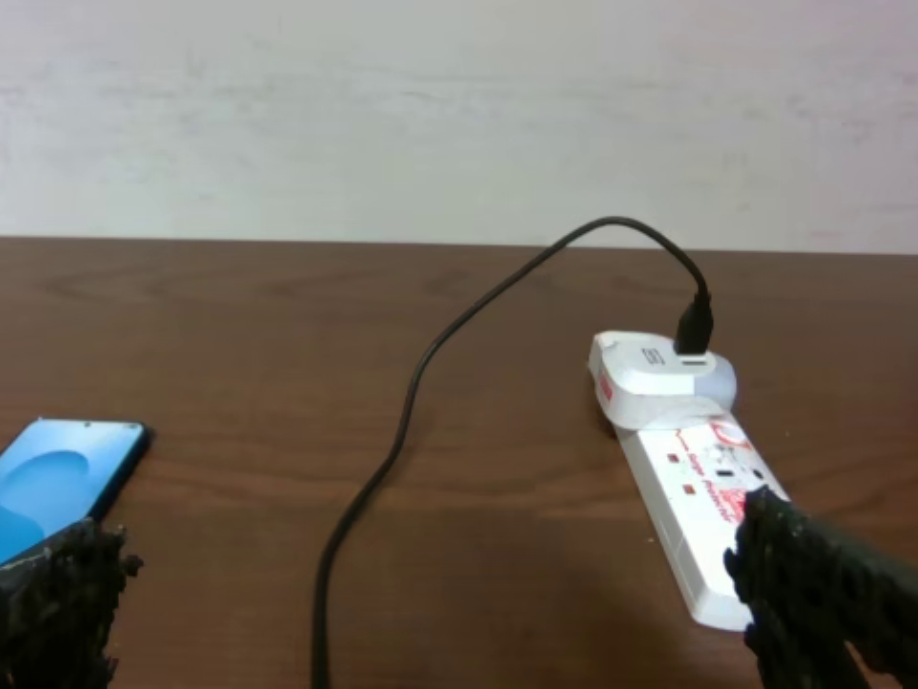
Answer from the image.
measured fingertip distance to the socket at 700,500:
24.9 cm
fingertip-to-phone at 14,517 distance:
29.3 cm
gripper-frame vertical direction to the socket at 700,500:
down
